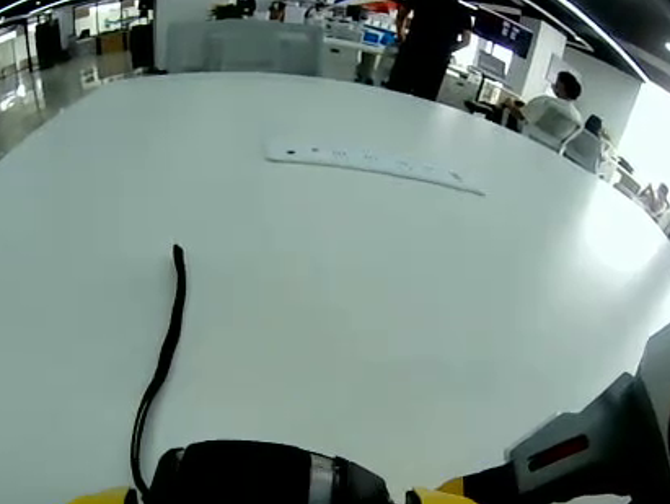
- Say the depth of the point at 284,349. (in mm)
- 199 mm
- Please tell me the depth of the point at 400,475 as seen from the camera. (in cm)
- 15.1 cm
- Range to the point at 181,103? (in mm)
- 543 mm
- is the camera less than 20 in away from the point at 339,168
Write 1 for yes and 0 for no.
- 1
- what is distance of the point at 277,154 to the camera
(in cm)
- 40.1 cm
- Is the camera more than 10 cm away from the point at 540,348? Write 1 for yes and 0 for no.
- 1
